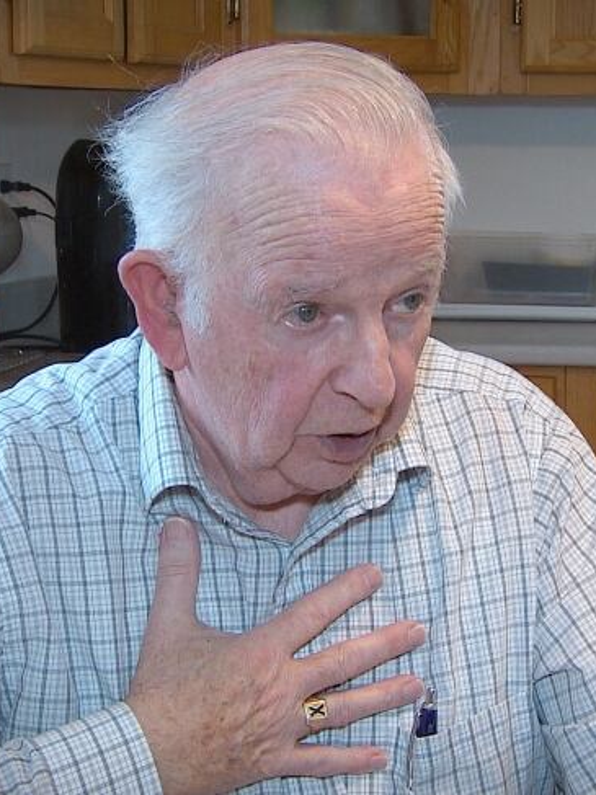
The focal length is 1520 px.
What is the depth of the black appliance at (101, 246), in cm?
265.2
